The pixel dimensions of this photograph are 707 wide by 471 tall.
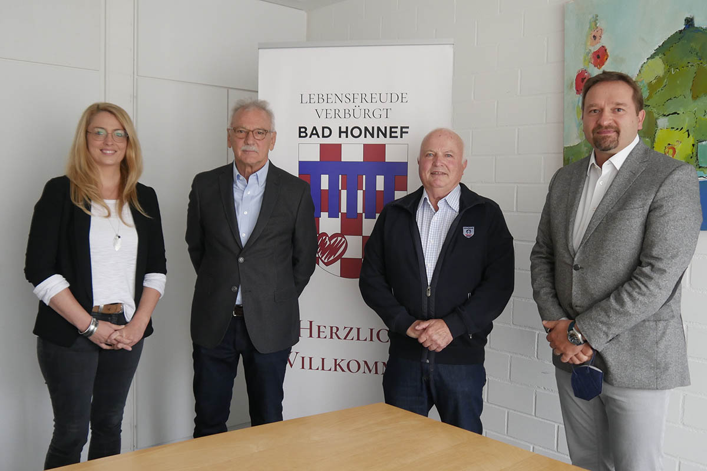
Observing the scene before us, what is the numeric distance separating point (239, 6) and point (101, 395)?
2.52 m

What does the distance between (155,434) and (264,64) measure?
217cm

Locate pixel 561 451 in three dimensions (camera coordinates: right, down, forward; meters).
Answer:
(0.95, 0.99, 2.84)

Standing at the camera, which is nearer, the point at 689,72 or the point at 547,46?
the point at 689,72

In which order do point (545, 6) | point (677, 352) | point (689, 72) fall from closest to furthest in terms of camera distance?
point (677, 352) < point (689, 72) < point (545, 6)

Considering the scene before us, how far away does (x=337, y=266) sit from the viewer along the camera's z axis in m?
2.94

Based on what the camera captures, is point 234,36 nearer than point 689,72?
No

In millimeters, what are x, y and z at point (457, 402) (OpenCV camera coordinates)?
(393, 631, 2340)

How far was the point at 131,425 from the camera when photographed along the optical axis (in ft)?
11.4

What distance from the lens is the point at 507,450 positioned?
58.0 inches

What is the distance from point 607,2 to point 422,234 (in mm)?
1268

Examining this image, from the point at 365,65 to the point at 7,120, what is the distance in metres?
1.74

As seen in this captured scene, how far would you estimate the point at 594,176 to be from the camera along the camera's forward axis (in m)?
2.11

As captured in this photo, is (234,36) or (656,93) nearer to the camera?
(656,93)

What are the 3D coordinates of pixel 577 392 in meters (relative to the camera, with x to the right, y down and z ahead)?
(0.72, 0.51, 2.00)

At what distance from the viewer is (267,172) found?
2.62 m

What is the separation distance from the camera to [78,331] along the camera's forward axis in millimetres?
2254

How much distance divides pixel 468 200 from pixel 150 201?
4.19 feet

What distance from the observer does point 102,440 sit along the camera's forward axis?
2.41 meters

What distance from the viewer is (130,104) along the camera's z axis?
3410 millimetres

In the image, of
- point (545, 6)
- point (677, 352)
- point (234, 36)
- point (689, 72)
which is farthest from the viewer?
point (234, 36)

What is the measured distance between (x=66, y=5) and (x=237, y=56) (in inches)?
40.0

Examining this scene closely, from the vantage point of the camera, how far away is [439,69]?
2.85 metres
